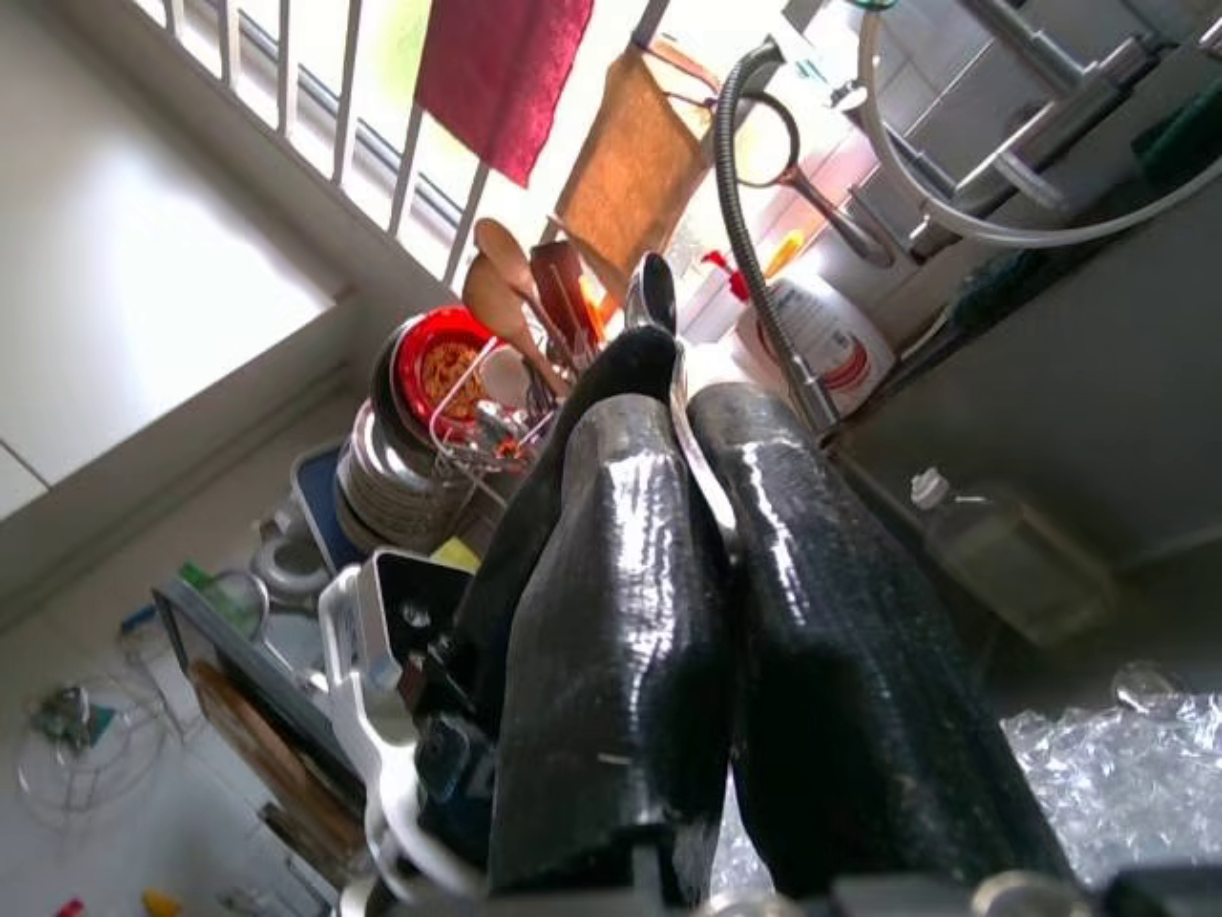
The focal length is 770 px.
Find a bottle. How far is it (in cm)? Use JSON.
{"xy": [1012, 558], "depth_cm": 55.0}
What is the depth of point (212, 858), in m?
1.009
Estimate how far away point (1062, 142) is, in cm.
44.0
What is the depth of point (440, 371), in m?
0.876
